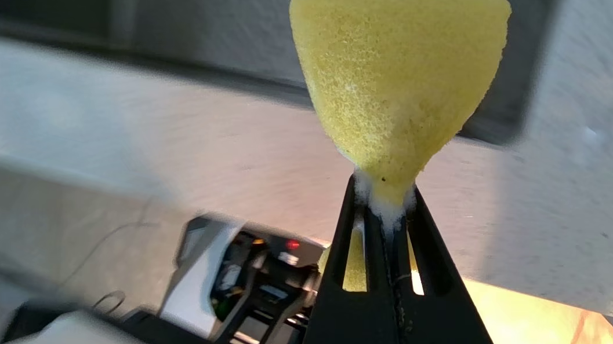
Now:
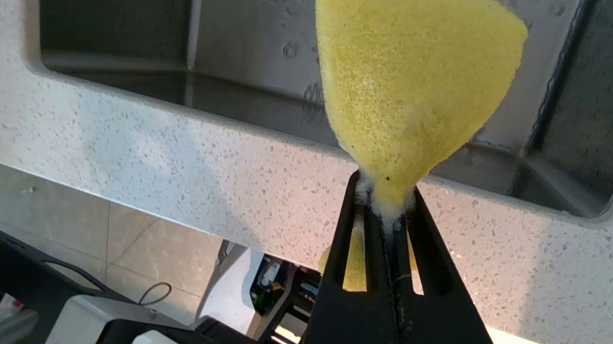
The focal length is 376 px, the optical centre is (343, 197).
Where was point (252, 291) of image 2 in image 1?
[212, 297]
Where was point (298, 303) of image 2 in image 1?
[260, 306]
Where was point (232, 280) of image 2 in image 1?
[189, 287]
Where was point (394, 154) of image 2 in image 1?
moved
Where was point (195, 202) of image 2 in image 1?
[113, 155]
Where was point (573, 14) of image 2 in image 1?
out of view
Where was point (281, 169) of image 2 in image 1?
[198, 111]
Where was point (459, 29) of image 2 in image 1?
moved
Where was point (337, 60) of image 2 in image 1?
moved
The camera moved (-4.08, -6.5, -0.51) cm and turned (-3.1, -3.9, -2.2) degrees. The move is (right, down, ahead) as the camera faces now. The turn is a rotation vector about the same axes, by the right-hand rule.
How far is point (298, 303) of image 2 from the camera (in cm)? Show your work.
Same point in image 1: (260, 306)
Lens distortion: small
Without the rotation = (260, 306) rotated by (3.1, 3.9, 2.2) degrees = (284, 280)
Parallax in y = 280 - 303 = -23 px
Pixels from centre = 280 - 197 = 83 px
Depth = (focal length * move down - pixels from centre * move ahead) / parallax = (376 * (-6.5) - 83 * (-0.51)) / (-23) = (-2444 - (-42.33)) / (-23) = -2401.67 / (-23) = 104.4 cm
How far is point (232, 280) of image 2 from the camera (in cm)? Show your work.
Same point in image 1: (189, 287)
Lens distortion: small
Without the rotation = (189, 287) rotated by (3.1, 3.9, 2.2) degrees = (217, 259)
Parallax in y = 259 - 280 = -21 px
Pixels from centre = 259 - 197 = 62 px
Depth = (focal length * move down - pixels from centre * move ahead) / parallax = (376 * (-6.5) - 62 * (-0.51)) / (-21) = (-2444 - (-31.62)) / (-21) = -2412.38 / (-21) = 114.9 cm
